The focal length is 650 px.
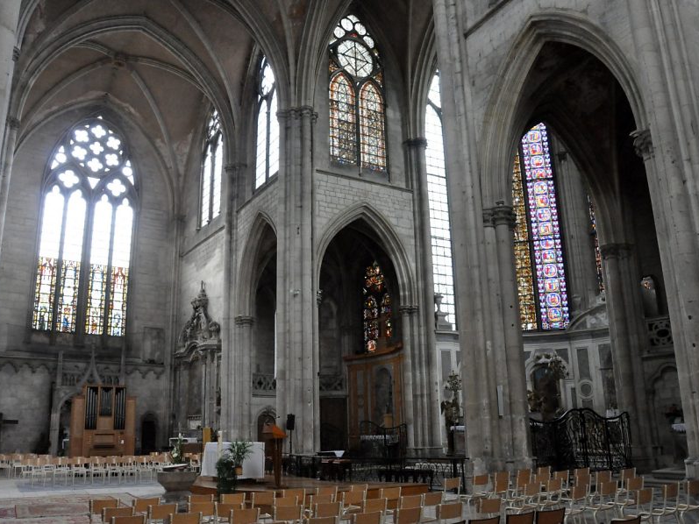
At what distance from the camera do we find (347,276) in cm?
2766

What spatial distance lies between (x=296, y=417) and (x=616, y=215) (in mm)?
10882

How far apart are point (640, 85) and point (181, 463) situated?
472 inches

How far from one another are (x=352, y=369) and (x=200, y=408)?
6.84 m

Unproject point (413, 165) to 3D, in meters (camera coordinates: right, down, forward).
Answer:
(2.43, -3.68, 24.72)

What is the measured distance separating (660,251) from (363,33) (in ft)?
59.1

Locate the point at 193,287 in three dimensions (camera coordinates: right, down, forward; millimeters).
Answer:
(-7367, 1221, 30665)

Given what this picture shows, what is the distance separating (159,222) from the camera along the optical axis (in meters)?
33.3

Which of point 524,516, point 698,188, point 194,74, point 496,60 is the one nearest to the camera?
point 524,516

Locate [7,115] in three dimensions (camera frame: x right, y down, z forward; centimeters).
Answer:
(-1159, -498, 2198)

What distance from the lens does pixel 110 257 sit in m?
31.6

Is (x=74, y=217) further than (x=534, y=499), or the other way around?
(x=74, y=217)

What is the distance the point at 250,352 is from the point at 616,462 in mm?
13723

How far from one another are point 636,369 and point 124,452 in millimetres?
20332

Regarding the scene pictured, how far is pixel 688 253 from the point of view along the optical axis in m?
9.70

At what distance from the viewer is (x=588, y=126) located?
17.0 meters

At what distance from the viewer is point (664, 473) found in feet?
42.4

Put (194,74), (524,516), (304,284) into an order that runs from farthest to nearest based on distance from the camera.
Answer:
1. (194,74)
2. (304,284)
3. (524,516)

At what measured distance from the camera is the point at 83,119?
105 feet

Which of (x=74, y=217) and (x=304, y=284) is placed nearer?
(x=304, y=284)

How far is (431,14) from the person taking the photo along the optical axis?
24.1 m

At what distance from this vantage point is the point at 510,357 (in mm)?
12970

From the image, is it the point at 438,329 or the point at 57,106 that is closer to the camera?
the point at 438,329
